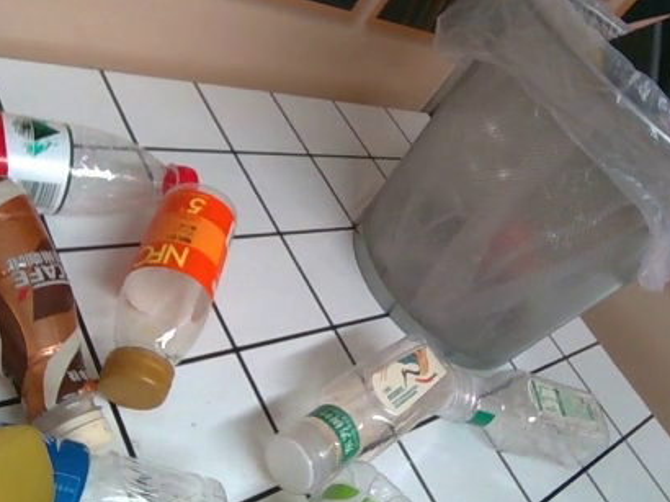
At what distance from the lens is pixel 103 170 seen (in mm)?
442

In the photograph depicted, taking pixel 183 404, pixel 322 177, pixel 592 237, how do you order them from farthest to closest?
pixel 322 177 > pixel 592 237 > pixel 183 404

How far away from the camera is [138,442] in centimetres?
38.9

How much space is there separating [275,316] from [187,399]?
11.1 cm

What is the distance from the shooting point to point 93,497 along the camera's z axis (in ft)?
0.971

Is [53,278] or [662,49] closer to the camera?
[53,278]

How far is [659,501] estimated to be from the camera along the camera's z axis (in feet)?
2.098

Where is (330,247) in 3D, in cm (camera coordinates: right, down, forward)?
(-0.3, -0.3, 60.9)

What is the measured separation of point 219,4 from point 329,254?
260mm

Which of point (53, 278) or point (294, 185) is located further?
point (294, 185)

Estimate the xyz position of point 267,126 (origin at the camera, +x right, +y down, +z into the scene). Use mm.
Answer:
(-71, -131, 681)

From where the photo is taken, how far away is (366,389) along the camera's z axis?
43.5 cm

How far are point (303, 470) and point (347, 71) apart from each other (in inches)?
21.12

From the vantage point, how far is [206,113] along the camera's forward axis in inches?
25.05

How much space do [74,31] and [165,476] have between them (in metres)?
0.400

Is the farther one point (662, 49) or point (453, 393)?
point (453, 393)

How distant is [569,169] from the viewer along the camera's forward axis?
455 mm

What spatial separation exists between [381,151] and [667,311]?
1.328ft

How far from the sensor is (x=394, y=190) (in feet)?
1.940

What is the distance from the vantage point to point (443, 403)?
49.8cm

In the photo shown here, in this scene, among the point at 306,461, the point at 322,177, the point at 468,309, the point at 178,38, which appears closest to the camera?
the point at 306,461

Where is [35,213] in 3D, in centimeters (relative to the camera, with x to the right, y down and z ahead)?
(-17.5, -2.2, 38.2)

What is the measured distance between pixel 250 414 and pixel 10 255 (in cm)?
18.4
